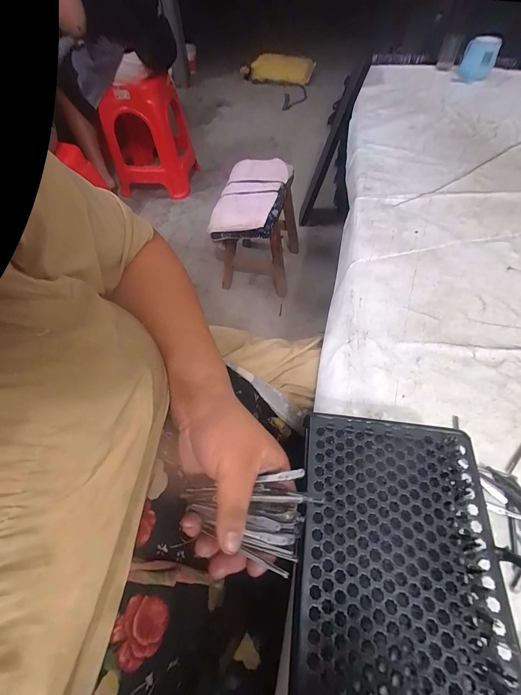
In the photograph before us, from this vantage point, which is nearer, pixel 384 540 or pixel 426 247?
pixel 384 540

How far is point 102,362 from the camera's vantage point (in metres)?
0.193

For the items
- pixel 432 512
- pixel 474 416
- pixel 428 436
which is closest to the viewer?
pixel 432 512

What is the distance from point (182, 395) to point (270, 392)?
16.7 cm

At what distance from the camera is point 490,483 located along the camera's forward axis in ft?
1.009

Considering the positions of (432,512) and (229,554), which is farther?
(432,512)

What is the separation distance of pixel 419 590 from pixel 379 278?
40.2 cm

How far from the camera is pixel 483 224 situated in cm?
54.4

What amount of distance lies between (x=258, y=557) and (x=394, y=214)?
0.599 metres

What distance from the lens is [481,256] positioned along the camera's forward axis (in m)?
0.491

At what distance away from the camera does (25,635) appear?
0.516 ft

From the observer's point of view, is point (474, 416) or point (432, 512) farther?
point (474, 416)

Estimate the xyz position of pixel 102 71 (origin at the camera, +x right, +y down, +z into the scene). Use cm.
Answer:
(-59.8, -104.2, 111.1)

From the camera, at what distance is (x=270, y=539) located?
0.207 metres

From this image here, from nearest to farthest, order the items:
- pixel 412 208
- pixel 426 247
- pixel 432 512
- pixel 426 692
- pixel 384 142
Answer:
pixel 426 692
pixel 432 512
pixel 426 247
pixel 412 208
pixel 384 142

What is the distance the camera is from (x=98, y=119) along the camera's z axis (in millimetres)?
1228

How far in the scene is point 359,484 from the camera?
253 millimetres

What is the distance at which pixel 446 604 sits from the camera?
20.9 cm

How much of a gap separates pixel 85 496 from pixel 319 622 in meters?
0.183

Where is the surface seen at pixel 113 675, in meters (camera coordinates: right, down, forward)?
(-0.098, 0.219, 0.196)

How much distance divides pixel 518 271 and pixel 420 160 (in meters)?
0.379

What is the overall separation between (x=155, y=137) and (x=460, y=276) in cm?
132.5

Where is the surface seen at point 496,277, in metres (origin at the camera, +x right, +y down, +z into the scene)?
(0.381, -0.113, 0.473)
